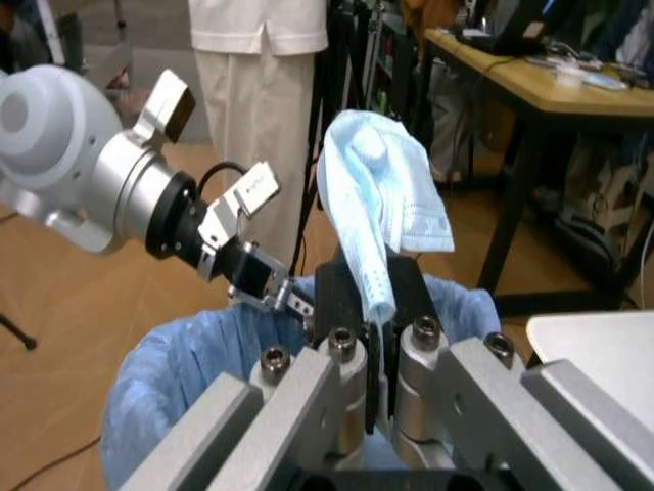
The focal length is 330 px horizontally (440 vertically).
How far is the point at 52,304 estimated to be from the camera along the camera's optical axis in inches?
51.65

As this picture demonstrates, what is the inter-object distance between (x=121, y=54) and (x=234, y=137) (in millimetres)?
2737

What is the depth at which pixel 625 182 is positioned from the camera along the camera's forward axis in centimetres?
185.6

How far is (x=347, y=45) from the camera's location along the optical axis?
833 mm

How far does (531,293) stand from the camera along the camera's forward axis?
148.7cm

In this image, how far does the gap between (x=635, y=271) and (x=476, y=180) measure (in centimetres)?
95.5

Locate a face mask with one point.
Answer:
[384, 194]

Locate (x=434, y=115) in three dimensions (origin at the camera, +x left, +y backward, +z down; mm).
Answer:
(-649, -1966, -585)

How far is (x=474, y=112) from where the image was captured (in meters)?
1.866

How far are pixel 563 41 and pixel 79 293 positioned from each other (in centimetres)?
235.0

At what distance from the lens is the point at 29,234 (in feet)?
5.129

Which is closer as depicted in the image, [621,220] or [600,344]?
[600,344]

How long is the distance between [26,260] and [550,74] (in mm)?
2296

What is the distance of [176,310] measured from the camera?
133.8 cm

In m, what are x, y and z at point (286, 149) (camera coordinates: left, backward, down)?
(0.087, -0.740, -0.162)

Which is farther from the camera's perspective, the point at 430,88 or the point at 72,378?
the point at 430,88

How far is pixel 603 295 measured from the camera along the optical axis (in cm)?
153.1

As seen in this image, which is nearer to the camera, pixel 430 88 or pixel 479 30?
pixel 479 30
